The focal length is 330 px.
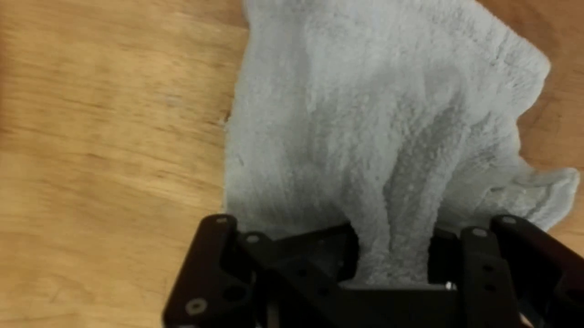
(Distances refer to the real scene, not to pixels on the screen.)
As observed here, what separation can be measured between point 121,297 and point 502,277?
0.179 m

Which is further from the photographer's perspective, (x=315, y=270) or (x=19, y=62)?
(x=19, y=62)

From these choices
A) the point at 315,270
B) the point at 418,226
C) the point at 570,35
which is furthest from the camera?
the point at 570,35

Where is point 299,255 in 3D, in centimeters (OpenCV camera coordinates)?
(0.2, 3.0, 11.1)

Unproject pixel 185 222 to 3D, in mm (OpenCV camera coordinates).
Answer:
(-55, 29, 171)

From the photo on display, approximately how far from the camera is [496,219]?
129 mm

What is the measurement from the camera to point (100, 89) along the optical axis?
0.150 m

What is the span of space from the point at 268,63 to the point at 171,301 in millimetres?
96

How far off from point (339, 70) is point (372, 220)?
62 millimetres

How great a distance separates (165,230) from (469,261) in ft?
0.453

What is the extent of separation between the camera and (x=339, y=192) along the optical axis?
13.8 centimetres

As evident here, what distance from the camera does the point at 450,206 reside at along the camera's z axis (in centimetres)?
14.0

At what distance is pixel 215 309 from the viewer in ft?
0.279

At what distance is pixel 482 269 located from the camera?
9.3 cm

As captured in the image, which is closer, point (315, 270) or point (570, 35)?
point (315, 270)

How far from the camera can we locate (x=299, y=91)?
13.8cm

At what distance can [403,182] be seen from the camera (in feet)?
0.453

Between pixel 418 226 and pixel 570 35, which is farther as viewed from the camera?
pixel 570 35

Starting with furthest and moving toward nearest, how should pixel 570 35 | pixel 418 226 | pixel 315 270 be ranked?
pixel 570 35 → pixel 418 226 → pixel 315 270

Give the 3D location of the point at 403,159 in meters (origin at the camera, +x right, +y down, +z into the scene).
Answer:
(0.045, -0.003, 0.139)

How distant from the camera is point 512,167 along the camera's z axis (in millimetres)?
145

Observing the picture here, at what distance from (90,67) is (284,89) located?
86mm

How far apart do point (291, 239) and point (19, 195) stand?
0.455 feet
